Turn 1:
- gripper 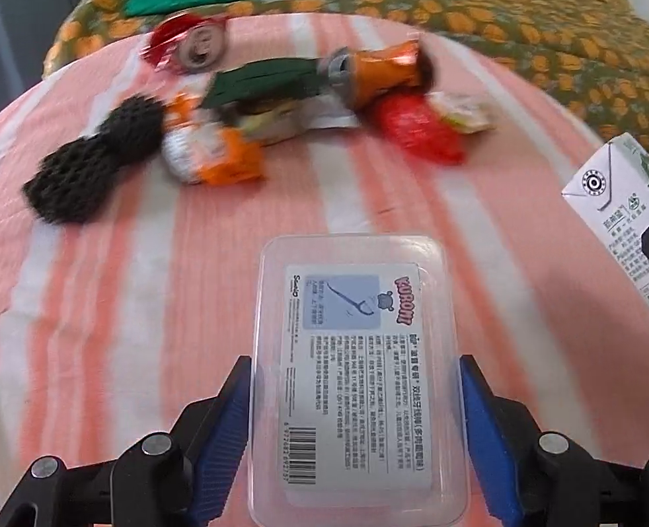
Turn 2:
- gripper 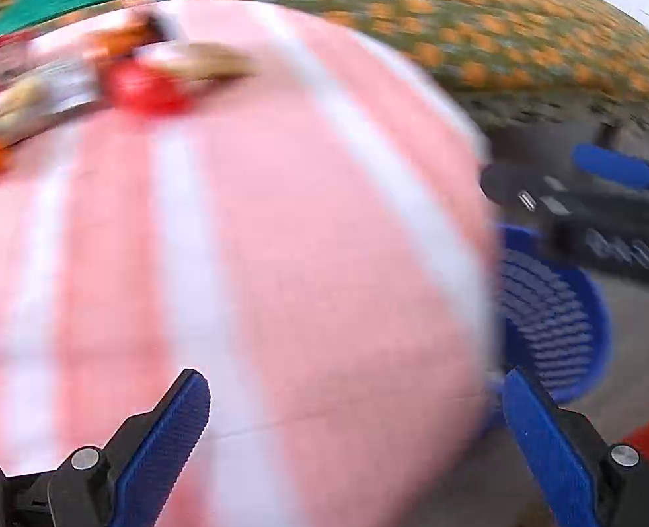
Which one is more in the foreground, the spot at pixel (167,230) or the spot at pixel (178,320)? the spot at pixel (178,320)
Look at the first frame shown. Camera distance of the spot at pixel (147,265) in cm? 20.8 centimeters
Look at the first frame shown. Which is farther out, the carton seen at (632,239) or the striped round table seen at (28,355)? the striped round table
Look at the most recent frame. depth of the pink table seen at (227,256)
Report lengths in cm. 17.3 centimeters
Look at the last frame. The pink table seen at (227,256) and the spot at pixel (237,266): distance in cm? 0.8 centimeters
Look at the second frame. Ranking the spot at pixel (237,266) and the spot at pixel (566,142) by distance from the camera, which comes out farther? the spot at pixel (566,142)
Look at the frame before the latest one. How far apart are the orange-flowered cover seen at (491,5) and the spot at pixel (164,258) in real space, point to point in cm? 73.6 centimeters
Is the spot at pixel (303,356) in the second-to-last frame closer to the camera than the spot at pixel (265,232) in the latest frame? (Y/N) Y
